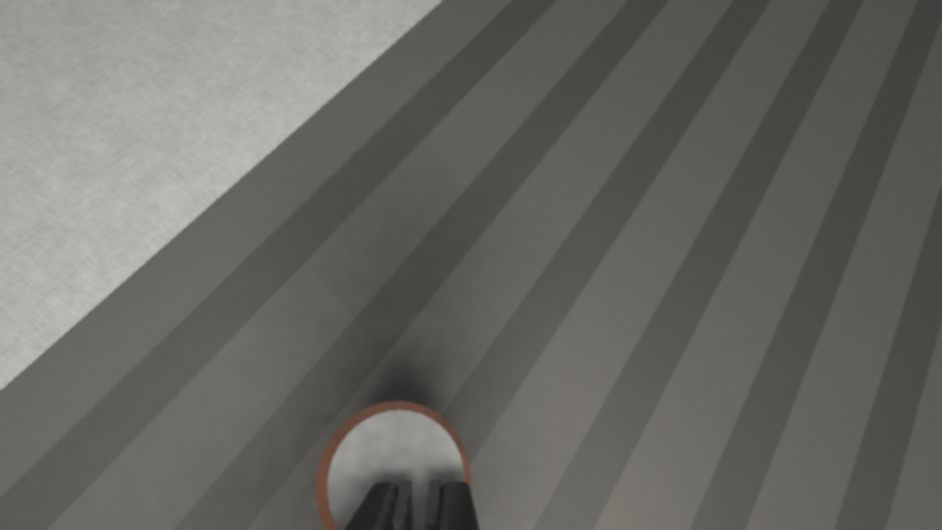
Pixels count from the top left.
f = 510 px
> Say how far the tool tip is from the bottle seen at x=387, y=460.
Approximately 1.3 centimeters.
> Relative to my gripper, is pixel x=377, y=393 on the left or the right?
Hmm, left.
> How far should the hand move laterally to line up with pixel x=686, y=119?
About 14.9 centimeters right.
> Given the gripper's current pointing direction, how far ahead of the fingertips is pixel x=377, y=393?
Close to 12.1 centimeters.
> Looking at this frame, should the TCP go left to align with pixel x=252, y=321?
yep
